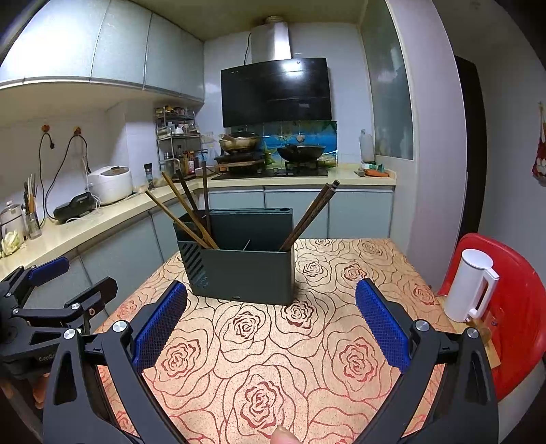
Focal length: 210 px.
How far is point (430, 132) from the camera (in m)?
0.644
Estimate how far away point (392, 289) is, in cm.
36.3
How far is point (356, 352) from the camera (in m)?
0.245
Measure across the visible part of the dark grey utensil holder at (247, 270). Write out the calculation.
Real size ~ 17.2 cm
Edge pixels: (233, 209), (234, 300)
Size in pixels = sqrt((234 - 233)**2 + (300 - 209)**2) = 91 px
